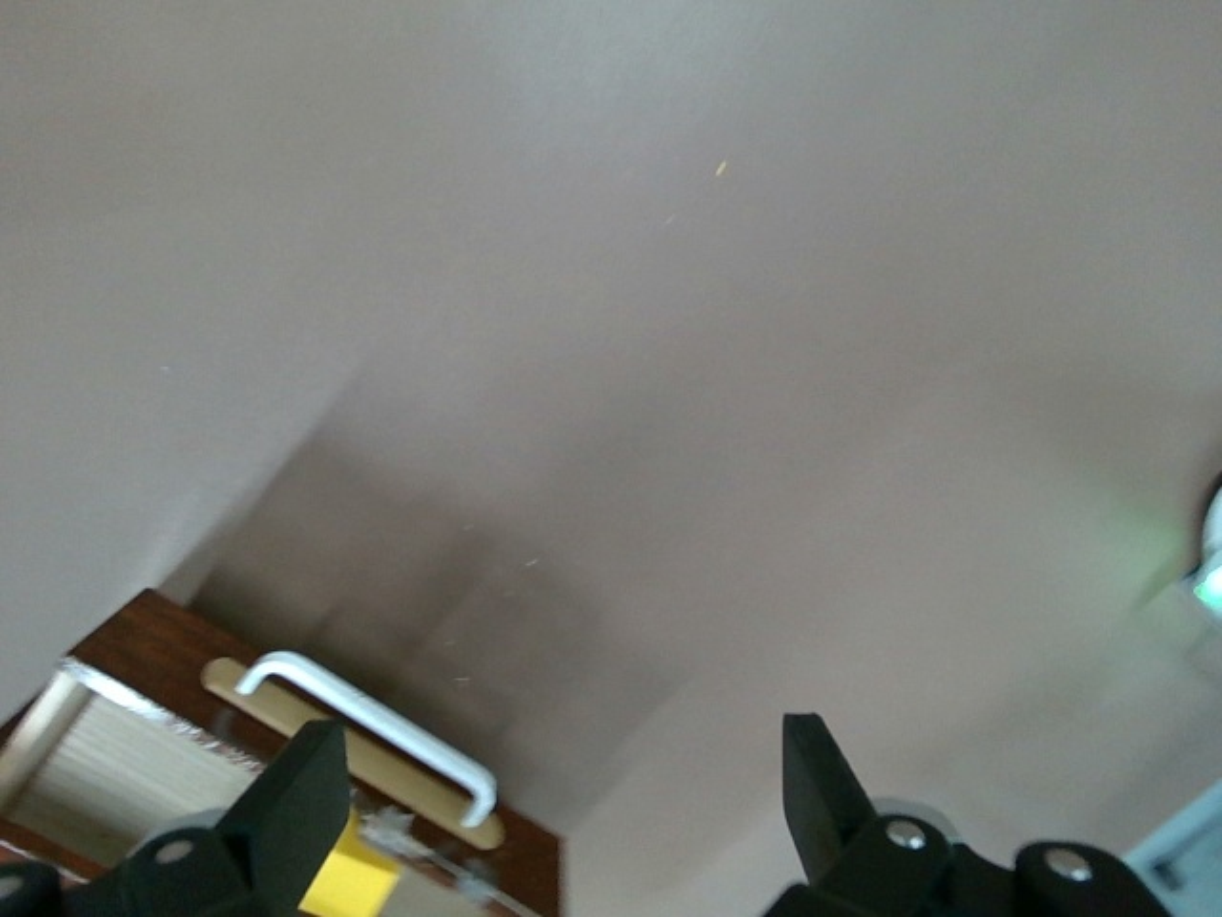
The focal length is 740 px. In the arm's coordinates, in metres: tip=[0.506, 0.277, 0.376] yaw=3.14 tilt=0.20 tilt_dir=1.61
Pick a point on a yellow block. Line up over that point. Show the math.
Yellow block: pixel (354, 883)
Going straight down, the gripper lands at: (589, 376)
Error right in the image ≈ -0.147 m
Error up in the image ≈ -0.271 m
Image right, in the arm's axes = (cos(yaw), sin(yaw)) = (cos(3.14), sin(3.14)) = (-1.000, 0.002)
Image up, in the arm's axes = (-sin(yaw), cos(yaw)) = (-0.002, -1.000)
Move = error right × image right + error up × image up = -0.147 × (-1.000, 0.002) + (-0.271) × (-0.002, -1.000) = (0.148, 0.271) m
Target = tip + move = (0.506, 0.277) + (0.148, 0.271) = (0.654, 0.548) m
Distance to move = √(0.148² + 0.271²) = 0.309 m
Lined up before moving (within 0.02 m)? 0.309 ≥ 0.02, so no
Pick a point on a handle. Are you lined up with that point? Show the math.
Handle: pixel (298, 669)
Going straight down, the gripper lands at: (589, 376)
Error right in the image ≈ -0.168 m
Error up in the image ≈ -0.135 m
Image right, in the arm's axes = (cos(yaw), sin(yaw)) = (cos(3.14), sin(3.14)) = (-1.000, 0.002)
Image up, in the arm's axes = (-sin(yaw), cos(yaw)) = (-0.002, -1.000)
Move = error right × image right + error up × image up = -0.168 × (-1.000, 0.002) + (-0.135) × (-0.002, -1.000) = (0.168, 0.135) m
Target = tip + move = (0.506, 0.277) + (0.168, 0.135) = (0.674, 0.412) m
Distance to move = √(0.168² + 0.135²) = 0.216 m
Lined up (within 0.02 m)? 0.216 ≥ 0.02, so no
